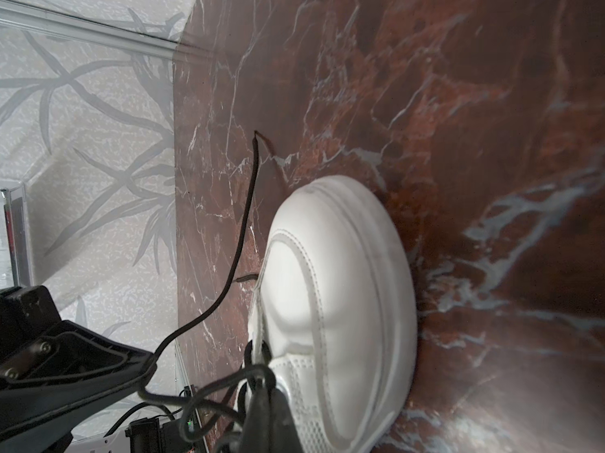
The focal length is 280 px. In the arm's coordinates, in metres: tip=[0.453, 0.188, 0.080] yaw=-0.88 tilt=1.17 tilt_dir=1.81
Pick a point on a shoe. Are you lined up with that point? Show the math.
Shoe: pixel (334, 312)
Spot straight below the gripper: (311, 388)
Error right in the picture ≈ 0.004 m
Error up in the picture ≈ 0.027 m
Picture right, in the arm's axes = (cos(yaw), sin(yaw)) = (cos(-0.88), sin(-0.88)) = (0.637, -0.771)
Picture up, in the arm's axes = (-sin(yaw), cos(yaw)) = (0.771, 0.637)
Move = error right × picture right + error up × picture up = 0.004 × (0.637, -0.771) + 0.027 × (0.771, 0.637) = (0.023, 0.014) m
Target = tip + move = (0.453, 0.188) + (0.023, 0.014) = (0.476, 0.202) m
Distance to move = √(0.023² + 0.014²) = 0.027 m
Lined up (within 0.02 m)? 0.027 ≥ 0.02, so no
